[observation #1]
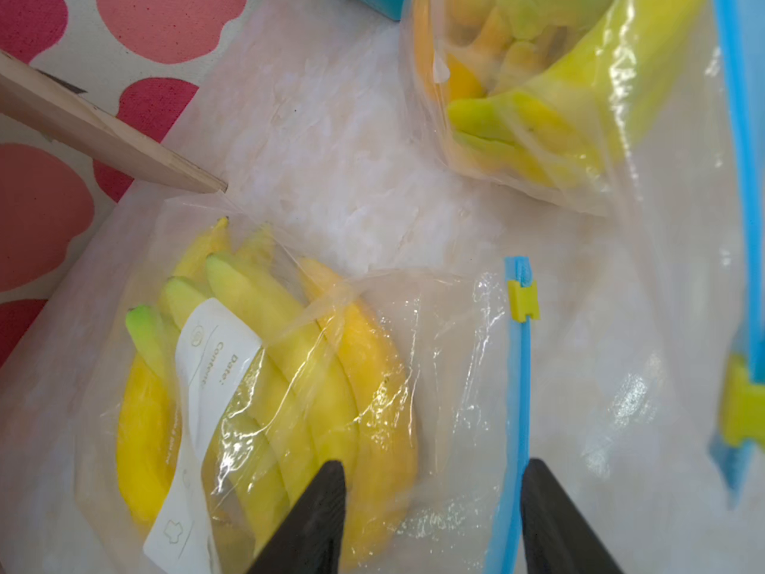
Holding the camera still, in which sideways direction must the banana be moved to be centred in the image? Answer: right
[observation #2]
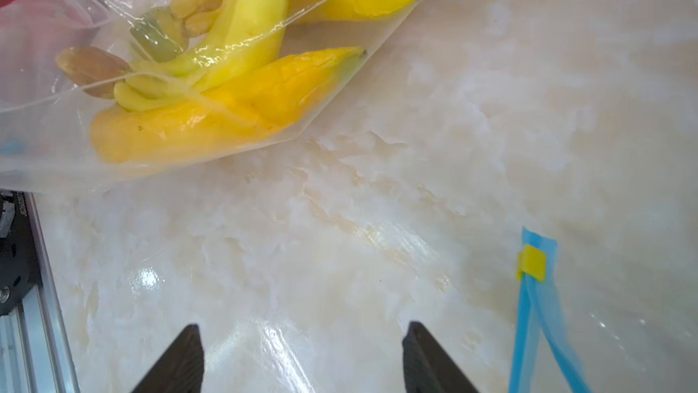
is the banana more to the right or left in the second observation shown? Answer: left
